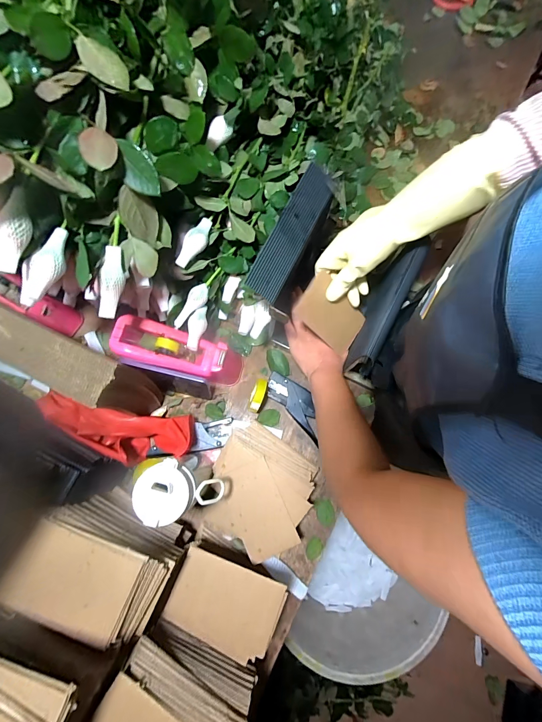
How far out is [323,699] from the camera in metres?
1.045

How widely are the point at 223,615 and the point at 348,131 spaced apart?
2.727 feet

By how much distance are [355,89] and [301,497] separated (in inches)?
30.21

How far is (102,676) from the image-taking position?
29.4 centimetres

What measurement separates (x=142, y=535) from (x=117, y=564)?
0.270 ft

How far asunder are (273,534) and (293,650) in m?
0.696

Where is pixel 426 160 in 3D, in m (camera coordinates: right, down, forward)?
(0.341, -0.439, 0.686)

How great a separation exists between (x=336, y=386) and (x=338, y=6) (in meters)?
0.719

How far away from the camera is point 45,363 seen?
1.228ft

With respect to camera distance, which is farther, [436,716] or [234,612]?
[436,716]

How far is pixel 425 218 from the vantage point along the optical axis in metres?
0.397

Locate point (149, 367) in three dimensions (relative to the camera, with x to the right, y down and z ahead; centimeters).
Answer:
(-20.0, 1.1, 51.5)

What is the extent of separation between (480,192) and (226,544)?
61.0cm

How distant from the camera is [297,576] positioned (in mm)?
518

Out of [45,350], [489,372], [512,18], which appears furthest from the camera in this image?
[512,18]

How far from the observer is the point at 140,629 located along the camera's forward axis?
0.349 meters

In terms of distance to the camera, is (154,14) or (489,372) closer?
(489,372)

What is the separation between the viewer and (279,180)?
52.1cm

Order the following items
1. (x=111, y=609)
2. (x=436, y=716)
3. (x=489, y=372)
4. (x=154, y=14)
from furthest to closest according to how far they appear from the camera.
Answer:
(x=436, y=716)
(x=154, y=14)
(x=111, y=609)
(x=489, y=372)

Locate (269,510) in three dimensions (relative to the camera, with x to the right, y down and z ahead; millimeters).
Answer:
(-3, 231, 484)

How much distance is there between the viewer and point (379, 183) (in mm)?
672

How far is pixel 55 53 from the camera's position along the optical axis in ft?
1.097

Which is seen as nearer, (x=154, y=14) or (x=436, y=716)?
(x=154, y=14)
